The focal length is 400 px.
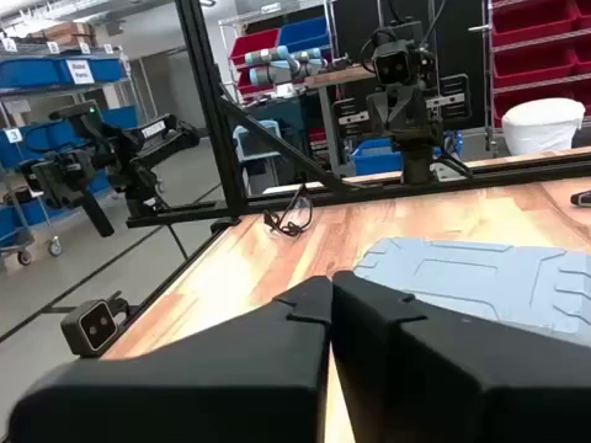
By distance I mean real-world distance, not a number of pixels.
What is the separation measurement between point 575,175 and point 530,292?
470 millimetres

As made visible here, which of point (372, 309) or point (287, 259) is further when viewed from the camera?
point (287, 259)

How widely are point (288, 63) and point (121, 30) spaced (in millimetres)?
2816

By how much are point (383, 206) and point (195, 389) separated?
27.17 inches

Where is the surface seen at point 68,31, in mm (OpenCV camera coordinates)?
(-2043, -1709, 3524)

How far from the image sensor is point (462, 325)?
0.204 ft

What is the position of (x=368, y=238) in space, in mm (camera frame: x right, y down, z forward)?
(106, 24, 585)

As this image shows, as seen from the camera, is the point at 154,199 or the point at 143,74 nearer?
the point at 154,199

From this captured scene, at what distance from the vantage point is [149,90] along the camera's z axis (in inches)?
169.21

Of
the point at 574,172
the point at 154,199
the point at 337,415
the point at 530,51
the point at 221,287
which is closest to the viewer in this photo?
the point at 337,415

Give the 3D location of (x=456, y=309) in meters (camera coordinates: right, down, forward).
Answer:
(0.123, 0.068, 0.308)

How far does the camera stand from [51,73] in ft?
10.242

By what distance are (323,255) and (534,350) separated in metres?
0.508

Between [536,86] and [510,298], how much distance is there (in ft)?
12.152

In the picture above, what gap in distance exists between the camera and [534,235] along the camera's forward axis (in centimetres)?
49.9

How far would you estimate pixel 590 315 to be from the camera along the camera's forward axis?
0.923 ft

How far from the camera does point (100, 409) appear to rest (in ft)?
0.123

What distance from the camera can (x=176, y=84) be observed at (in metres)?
4.217

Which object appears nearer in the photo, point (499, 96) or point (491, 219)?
point (491, 219)

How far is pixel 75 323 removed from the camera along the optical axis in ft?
1.399

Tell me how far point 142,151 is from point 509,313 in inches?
30.30

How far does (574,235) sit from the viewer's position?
480mm

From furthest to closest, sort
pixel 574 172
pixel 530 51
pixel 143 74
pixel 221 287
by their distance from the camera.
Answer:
pixel 143 74 → pixel 530 51 → pixel 574 172 → pixel 221 287
